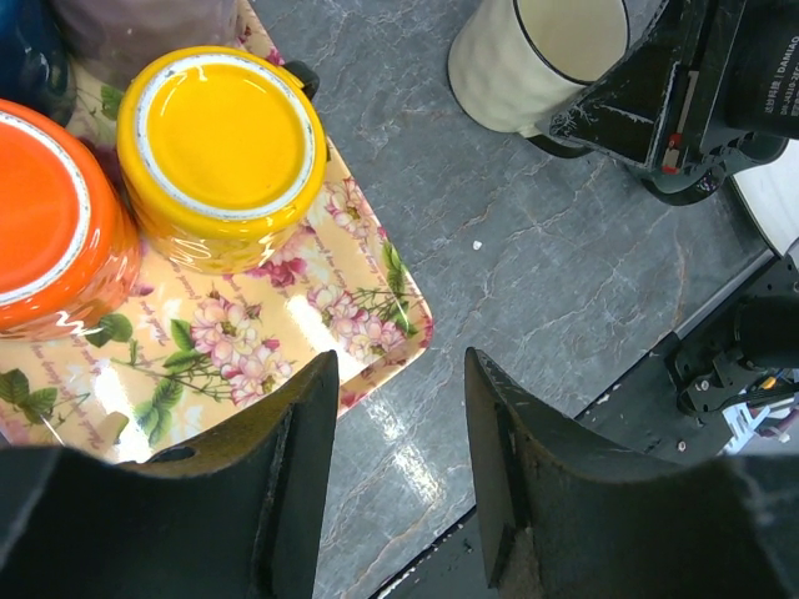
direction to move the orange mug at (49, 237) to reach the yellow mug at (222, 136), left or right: right
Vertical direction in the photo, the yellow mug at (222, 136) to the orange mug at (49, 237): down.
